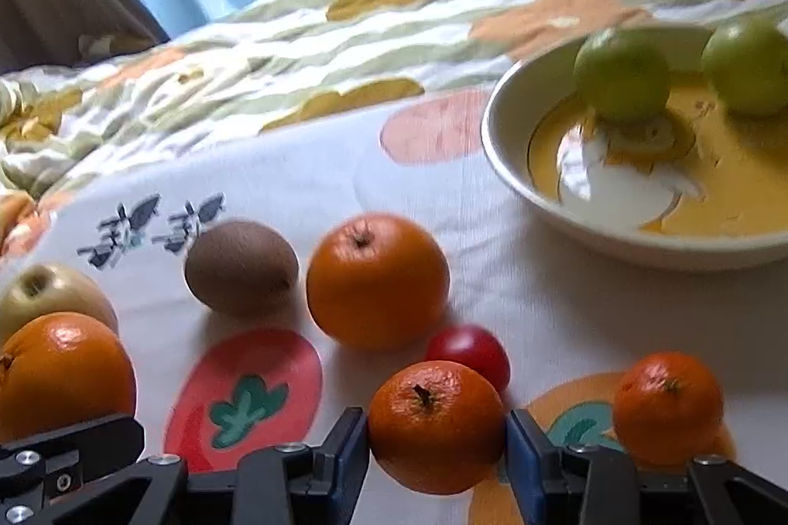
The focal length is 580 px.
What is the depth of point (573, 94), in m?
0.324
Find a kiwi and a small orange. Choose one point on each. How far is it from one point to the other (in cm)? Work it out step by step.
Kiwi: pixel (241, 269), depth ≈ 26.0 cm
Small orange: pixel (434, 419), depth ≈ 12.5 cm
Offset across the image ≈ 9.7 cm
Depth offset = 26.0 − 12.5 = 13.5 cm
Distance = √(offset across the image² + depth offset²) = √(9.7² + 13.5²) = 16.6 cm
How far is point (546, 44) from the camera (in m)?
0.776
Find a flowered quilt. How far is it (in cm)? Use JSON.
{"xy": [18, 143], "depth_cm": 98.4}
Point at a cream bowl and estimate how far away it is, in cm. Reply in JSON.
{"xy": [538, 84], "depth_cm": 31.4}
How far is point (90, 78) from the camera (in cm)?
119.5
